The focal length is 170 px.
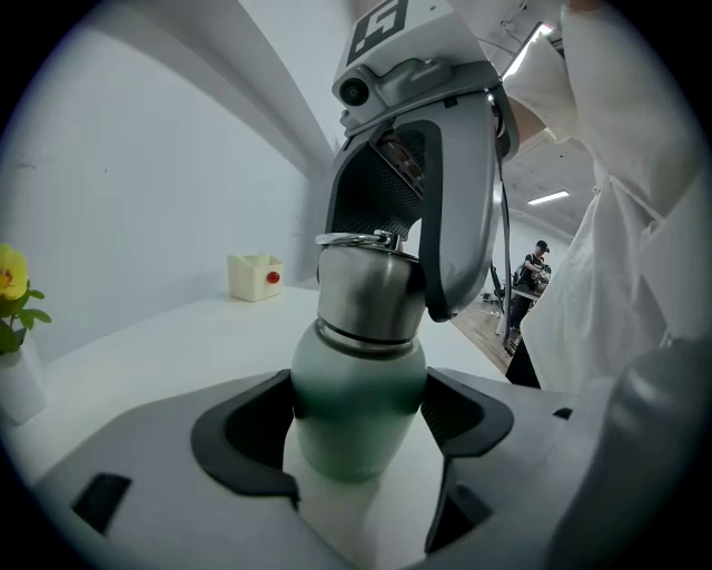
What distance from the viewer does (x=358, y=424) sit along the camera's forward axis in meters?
0.07

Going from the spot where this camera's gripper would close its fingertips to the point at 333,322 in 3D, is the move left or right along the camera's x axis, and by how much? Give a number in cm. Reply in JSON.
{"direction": "left", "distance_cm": 2.0}

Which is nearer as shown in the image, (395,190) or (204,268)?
(395,190)

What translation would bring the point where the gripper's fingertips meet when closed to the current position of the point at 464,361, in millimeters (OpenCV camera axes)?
(165, 70, 120)

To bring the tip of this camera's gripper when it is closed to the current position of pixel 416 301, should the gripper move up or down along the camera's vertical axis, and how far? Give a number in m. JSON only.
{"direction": "up", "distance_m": 0.046}

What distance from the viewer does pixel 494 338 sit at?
2.01 meters

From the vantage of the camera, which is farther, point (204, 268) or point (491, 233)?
point (204, 268)

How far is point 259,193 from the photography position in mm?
602

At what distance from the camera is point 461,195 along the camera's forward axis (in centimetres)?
4.3

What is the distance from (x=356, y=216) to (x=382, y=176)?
34 millimetres

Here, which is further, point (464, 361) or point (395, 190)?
point (464, 361)

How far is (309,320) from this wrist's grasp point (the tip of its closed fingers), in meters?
0.24

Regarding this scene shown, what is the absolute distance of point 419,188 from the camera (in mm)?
121

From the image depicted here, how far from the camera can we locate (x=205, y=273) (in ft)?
1.38

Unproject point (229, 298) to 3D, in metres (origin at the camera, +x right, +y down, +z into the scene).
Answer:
(-0.327, 0.035, 0.368)

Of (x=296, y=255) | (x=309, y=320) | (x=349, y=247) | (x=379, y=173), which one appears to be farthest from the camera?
(x=296, y=255)

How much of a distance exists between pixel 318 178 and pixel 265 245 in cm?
76.2

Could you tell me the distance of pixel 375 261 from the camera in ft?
0.22

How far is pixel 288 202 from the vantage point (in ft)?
2.74

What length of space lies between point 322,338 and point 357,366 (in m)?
0.02

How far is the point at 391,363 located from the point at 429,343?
0.25 m

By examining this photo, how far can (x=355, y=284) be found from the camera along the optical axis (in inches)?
2.73

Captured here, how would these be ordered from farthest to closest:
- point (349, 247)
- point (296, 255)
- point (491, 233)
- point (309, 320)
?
point (296, 255)
point (309, 320)
point (349, 247)
point (491, 233)

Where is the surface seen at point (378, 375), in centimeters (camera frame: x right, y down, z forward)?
(1.0, 4.2, 7.2)

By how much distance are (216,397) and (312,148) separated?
122.7cm

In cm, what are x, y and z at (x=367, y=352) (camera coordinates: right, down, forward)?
(0.5, 3.1, 7.5)

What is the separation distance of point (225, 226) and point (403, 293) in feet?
2.14
